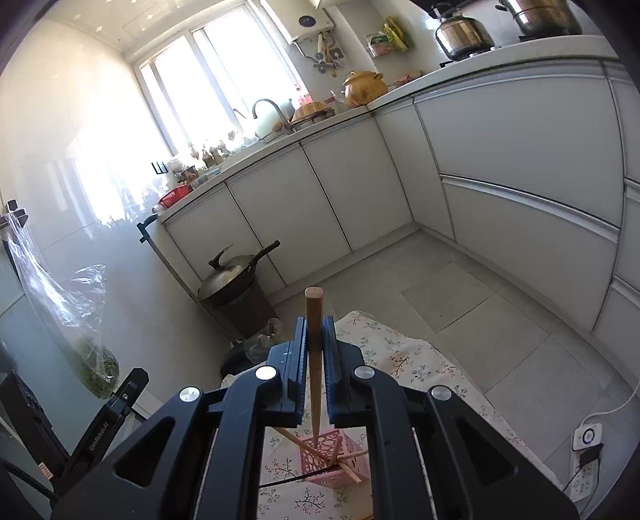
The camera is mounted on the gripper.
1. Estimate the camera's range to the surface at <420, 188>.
Its depth is about 1059 millimeters.
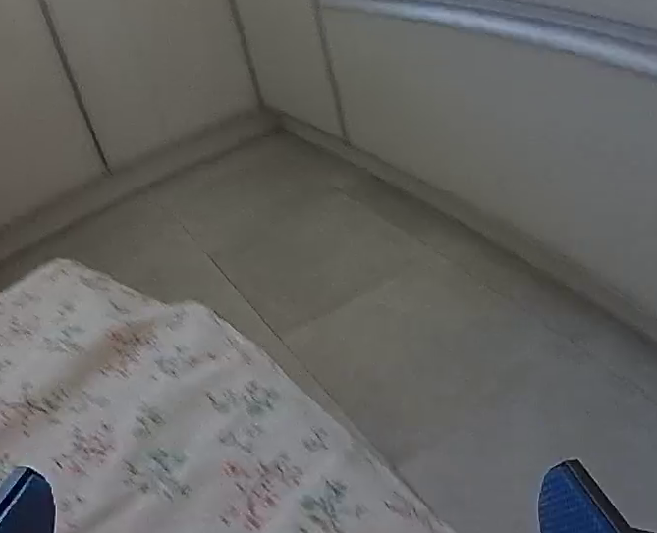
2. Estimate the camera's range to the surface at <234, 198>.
Its depth is about 1283 millimeters.
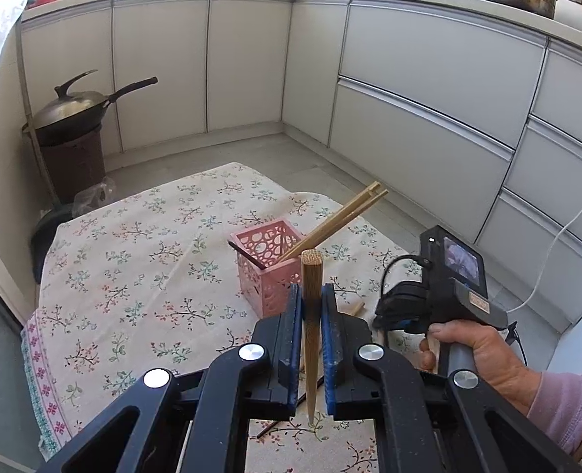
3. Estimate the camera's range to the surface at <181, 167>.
Its depth is about 1240 millimeters.
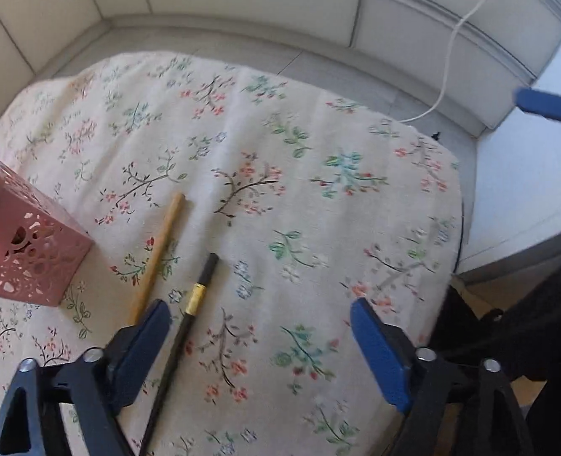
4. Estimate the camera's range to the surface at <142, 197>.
Its depth is about 176 millimeters.
